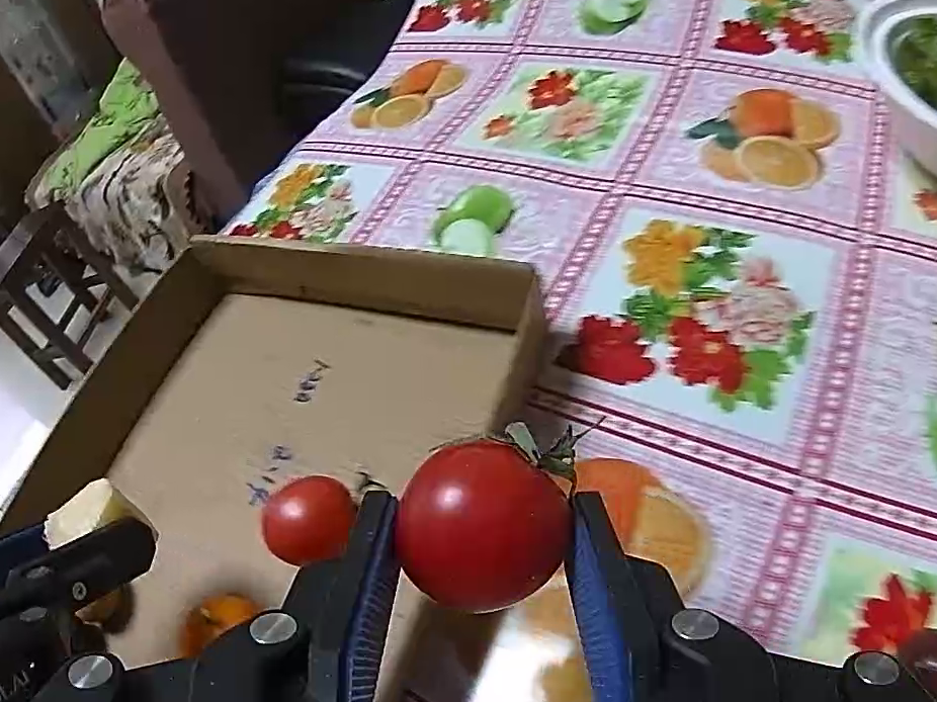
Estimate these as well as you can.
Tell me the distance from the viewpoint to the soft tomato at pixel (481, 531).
I'd estimate 10.5 centimetres.
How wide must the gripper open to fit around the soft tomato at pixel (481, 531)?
Just about 3.1 centimetres.
